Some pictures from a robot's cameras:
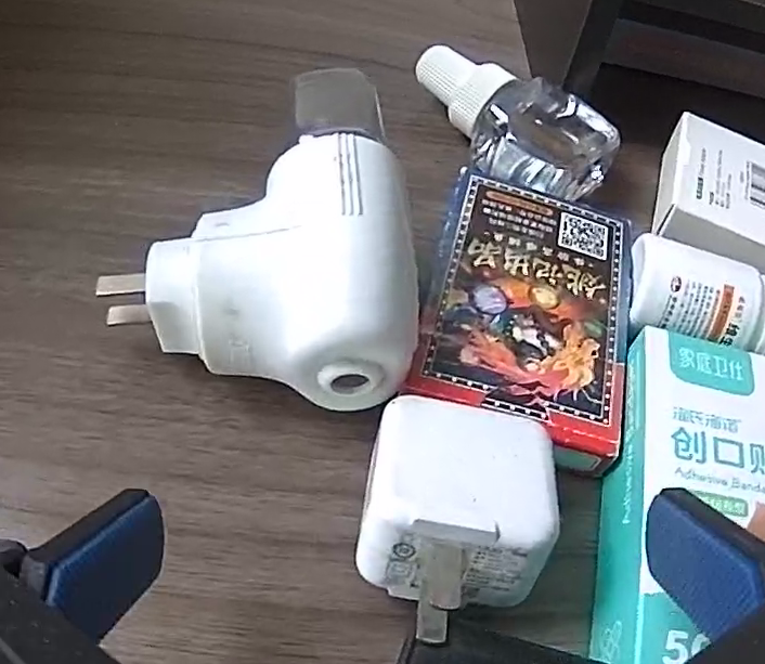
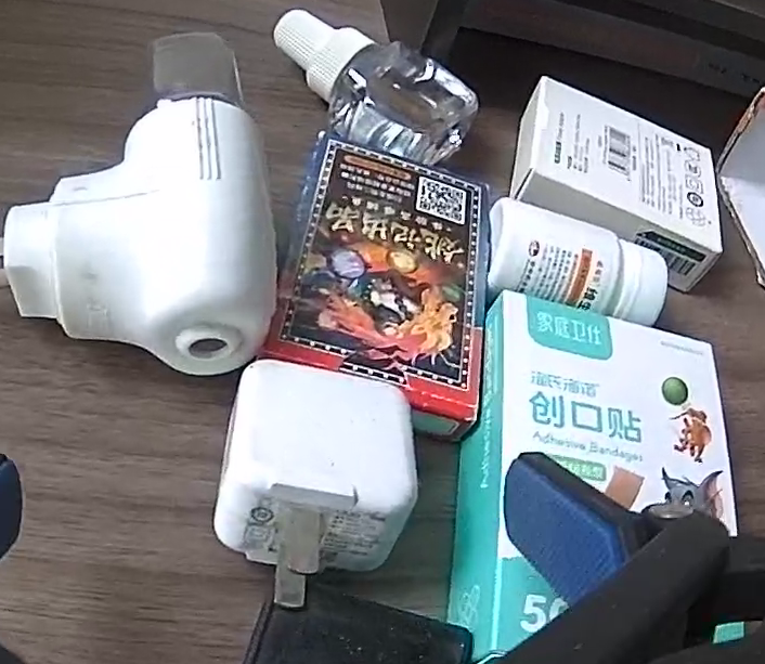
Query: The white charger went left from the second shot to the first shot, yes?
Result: no
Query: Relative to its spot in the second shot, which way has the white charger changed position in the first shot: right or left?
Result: right
